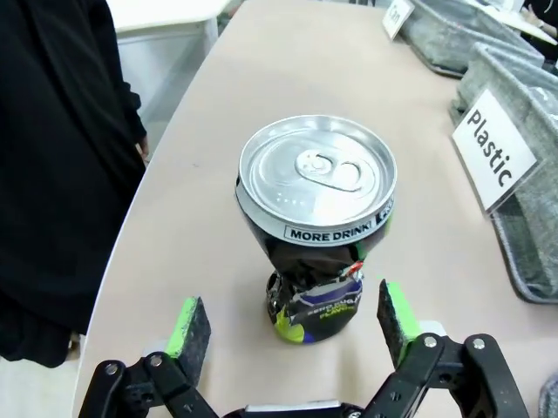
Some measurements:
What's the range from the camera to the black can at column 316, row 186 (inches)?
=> 4.0 inches
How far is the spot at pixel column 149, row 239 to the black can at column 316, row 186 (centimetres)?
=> 18.2 centimetres
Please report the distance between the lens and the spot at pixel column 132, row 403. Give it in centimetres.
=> 8.4 centimetres
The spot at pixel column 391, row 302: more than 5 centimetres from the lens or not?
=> Yes
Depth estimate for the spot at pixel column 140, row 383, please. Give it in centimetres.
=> 8.6 centimetres
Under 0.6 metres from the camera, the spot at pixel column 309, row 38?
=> Yes
